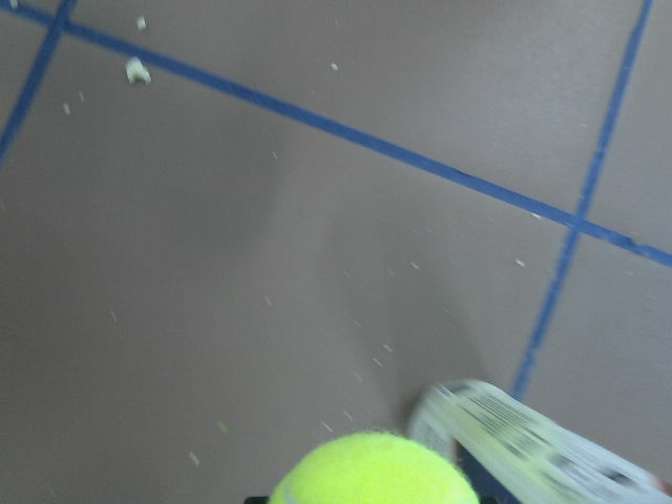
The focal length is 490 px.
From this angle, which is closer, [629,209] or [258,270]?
[258,270]

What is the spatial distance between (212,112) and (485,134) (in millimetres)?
199

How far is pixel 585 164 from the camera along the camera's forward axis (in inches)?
14.65

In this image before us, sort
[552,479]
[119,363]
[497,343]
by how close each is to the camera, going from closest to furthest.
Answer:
[552,479], [119,363], [497,343]

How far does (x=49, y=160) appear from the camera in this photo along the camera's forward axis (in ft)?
1.080

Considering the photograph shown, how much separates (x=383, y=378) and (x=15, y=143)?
0.984ft

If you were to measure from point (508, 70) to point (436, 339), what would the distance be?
208mm

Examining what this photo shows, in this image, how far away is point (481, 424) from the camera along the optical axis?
261 millimetres

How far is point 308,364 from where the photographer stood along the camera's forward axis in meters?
0.345

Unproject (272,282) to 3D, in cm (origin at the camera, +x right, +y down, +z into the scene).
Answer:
(-4.5, 2.0, 34.3)

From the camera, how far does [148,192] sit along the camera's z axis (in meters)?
0.335

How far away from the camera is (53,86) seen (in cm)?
33.1

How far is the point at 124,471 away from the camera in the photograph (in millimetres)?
329

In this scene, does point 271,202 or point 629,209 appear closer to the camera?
point 271,202

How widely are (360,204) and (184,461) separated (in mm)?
216

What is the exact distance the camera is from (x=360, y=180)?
35.2 cm

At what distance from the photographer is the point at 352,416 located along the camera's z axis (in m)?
0.348

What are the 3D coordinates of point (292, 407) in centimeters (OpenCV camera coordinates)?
(-3.1, 10.7, 34.3)

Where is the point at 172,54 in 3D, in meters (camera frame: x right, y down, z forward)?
(-0.114, -0.140, 0.340)

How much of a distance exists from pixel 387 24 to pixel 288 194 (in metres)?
0.146

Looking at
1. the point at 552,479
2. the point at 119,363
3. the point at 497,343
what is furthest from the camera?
the point at 497,343

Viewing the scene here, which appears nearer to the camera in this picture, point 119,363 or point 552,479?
point 552,479

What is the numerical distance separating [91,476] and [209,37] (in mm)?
311
